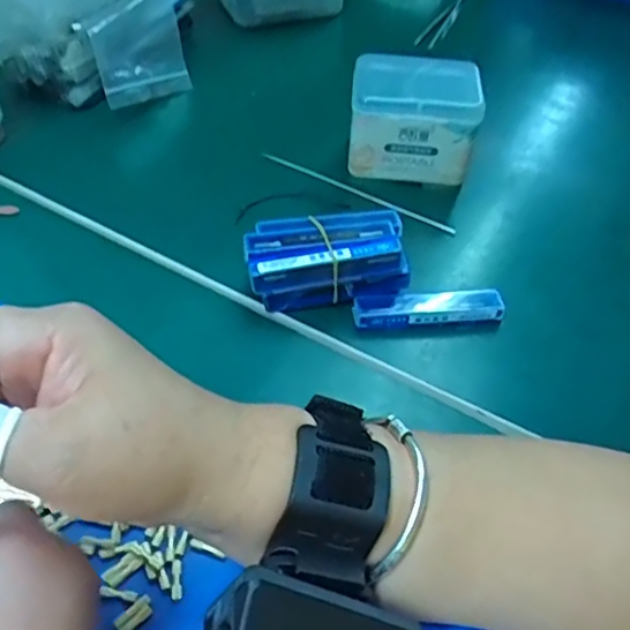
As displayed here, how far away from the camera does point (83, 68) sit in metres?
0.514

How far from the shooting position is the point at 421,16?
76.8cm

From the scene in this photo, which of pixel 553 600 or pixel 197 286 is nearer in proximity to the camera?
pixel 553 600

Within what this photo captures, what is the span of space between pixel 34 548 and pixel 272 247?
21.3 centimetres

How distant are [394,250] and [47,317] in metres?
0.220

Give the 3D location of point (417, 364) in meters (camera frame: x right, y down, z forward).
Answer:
(0.059, 0.029, 0.381)

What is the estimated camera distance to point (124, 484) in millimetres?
192

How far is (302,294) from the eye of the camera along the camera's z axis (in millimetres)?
397

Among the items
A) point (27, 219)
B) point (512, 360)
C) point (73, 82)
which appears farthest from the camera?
point (73, 82)

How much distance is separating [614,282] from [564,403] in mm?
95

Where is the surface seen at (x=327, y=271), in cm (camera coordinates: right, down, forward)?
(0.7, -2.5, 38.2)

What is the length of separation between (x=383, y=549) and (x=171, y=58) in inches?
18.11

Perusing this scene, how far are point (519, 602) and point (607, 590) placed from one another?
0.033m

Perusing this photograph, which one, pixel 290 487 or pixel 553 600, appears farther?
pixel 553 600

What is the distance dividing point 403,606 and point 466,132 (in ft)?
1.073

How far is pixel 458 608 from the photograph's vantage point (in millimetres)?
239

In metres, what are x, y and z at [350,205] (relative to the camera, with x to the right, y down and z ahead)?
(0.025, -0.078, 0.471)

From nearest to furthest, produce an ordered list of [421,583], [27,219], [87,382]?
[87,382], [421,583], [27,219]

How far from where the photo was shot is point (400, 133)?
0.458m

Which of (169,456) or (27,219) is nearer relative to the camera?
(169,456)

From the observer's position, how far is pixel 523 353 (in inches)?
15.52

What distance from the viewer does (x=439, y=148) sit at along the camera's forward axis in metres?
0.463

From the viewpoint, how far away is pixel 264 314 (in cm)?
39.9
